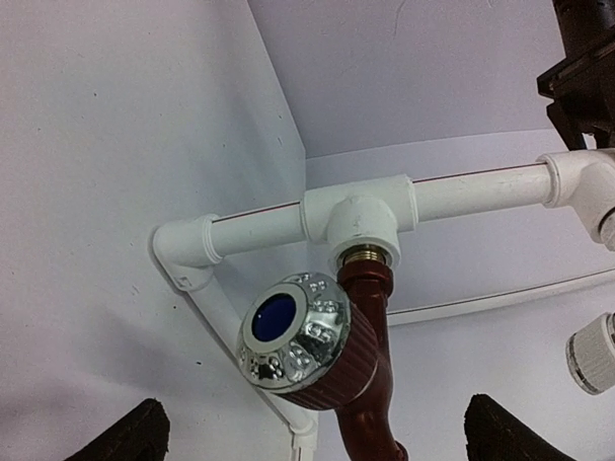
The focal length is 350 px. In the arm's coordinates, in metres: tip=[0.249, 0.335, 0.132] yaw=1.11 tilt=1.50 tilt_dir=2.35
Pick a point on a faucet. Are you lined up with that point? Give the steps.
Faucet: at (355, 366)
Where the gripper would land if lowered straight down: (37, 398)
Gap right in the picture ≈ -0.011 m (as if seen from straight overhead; perspective puts the point's pixel right of the landing spot)
Gap up in the picture ≈ 0.011 m
Picture right, in the arm's axes = (cos(yaw), sin(yaw)) = (cos(1.11), sin(1.11)) = (0.445, 0.896)
Picture up, in the arm's axes = (-sin(yaw), cos(yaw)) = (-0.896, 0.445)
Move = gap right · picture right + gap up · picture up = -0.011 · (0.445, 0.896) + 0.011 · (-0.896, 0.445) = (-0.015, -0.005) m
New position = tip + move = (0.249, 0.335) + (-0.015, -0.005) = (0.234, 0.330) m
Length of the move = √((-0.015)² + (-0.005)²) = 0.016 m
Lined up (within 0.02 m)? 0.016 < 0.02, so yes
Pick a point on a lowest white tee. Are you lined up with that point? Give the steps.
Lowest white tee: at (360, 219)
Where the gripper would land if lowered straight down: (37, 398)
Gap right in the picture ≈ 0.017 m
Gap up in the picture ≈ 0.101 m
Picture right, in the arm's axes = (cos(yaw), sin(yaw)) = (cos(1.11), sin(1.11)) = (0.445, 0.896)
Picture up, in the arm's axes = (-sin(yaw), cos(yaw)) = (-0.896, 0.445)
Move = gap right · picture right + gap up · picture up = 0.017 · (0.445, 0.896) + 0.101 · (-0.896, 0.445) = (-0.083, 0.060) m
New position = tip + move = (0.249, 0.335) + (-0.083, 0.060) = (0.166, 0.395) m
Length of the move = √((-0.083)² + 0.060²) = 0.102 m
Lined up (within 0.02 m)? 0.102 ≥ 0.02, so no
